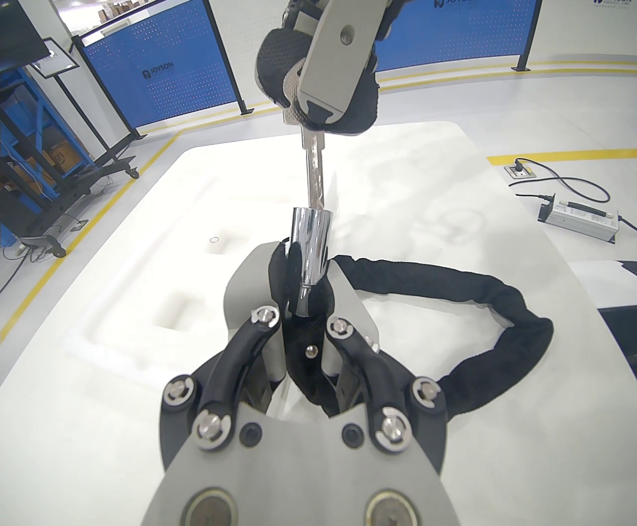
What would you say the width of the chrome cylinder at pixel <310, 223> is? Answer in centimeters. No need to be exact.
I'd estimate 2 centimeters.
